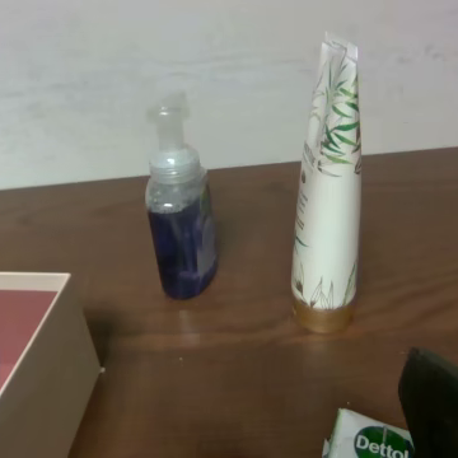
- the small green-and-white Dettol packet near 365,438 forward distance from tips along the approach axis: 0.08 m.
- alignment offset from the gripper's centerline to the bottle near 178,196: Left 0.02 m and down 0.04 m.
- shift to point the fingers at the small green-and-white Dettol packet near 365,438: Right 0.09 m and down 0.12 m.
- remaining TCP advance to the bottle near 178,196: 0.23 m.
